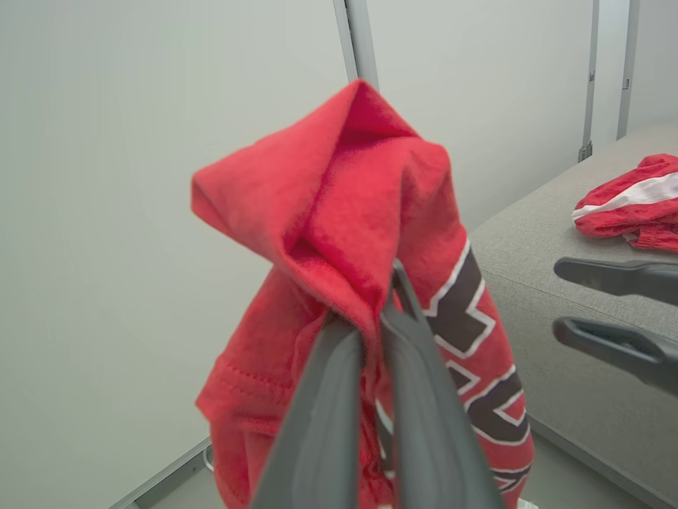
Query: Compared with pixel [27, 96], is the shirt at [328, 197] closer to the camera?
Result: yes
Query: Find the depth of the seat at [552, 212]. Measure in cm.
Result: approx. 55.9 cm
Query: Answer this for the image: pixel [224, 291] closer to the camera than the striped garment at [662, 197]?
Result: no
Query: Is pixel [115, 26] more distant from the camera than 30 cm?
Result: yes
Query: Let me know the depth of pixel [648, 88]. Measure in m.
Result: approx. 1.015 m
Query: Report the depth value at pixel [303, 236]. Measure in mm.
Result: approx. 85 mm
